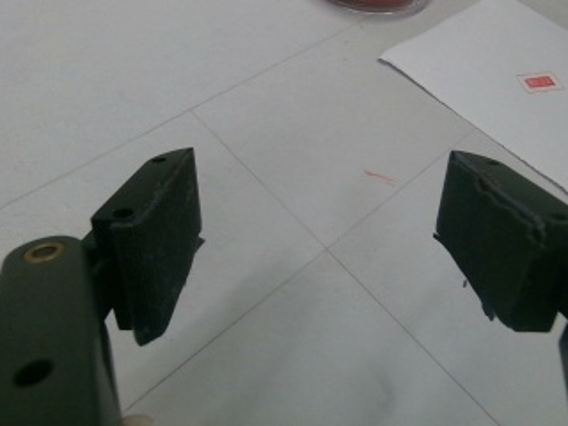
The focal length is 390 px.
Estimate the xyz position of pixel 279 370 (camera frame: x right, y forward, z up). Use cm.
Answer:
(-0.1, 12.1, -5.0)

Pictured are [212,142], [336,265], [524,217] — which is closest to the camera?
[524,217]

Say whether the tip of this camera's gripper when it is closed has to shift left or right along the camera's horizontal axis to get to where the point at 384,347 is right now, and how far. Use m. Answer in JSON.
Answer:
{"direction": "right", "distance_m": 0.025}

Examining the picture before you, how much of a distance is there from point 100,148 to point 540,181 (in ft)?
0.621

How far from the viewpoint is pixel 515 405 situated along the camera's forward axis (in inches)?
4.61

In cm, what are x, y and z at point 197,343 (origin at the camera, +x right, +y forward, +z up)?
(-2.8, 12.5, -4.2)

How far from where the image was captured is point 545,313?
7.8 cm

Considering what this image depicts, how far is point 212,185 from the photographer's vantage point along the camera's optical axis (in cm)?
15.7

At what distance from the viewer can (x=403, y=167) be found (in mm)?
164

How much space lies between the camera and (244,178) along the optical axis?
159 millimetres

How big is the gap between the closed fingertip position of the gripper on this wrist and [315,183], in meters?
0.052

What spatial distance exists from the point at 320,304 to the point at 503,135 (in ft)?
0.392

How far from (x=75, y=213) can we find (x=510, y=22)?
0.827 ft

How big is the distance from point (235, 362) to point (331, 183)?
0.257 feet

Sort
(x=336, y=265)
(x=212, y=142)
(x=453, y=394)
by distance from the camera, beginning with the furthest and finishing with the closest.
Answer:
(x=212, y=142) → (x=336, y=265) → (x=453, y=394)

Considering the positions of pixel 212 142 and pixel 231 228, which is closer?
pixel 231 228

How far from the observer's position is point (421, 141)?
0.566ft

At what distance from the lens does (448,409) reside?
0.381 ft

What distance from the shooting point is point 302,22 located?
8.52 inches

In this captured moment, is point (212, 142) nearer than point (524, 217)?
No

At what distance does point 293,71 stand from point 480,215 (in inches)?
5.27

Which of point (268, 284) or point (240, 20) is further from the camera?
point (240, 20)

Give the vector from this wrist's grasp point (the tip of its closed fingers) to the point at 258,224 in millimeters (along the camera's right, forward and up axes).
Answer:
(-18, 41, -9)

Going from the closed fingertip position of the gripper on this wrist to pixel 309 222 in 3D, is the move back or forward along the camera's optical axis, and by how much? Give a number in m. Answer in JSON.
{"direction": "forward", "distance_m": 0.042}

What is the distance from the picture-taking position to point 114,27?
0.685ft

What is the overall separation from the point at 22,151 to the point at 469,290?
18.7cm

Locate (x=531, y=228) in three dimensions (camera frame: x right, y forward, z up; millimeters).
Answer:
(48, 73, -3)
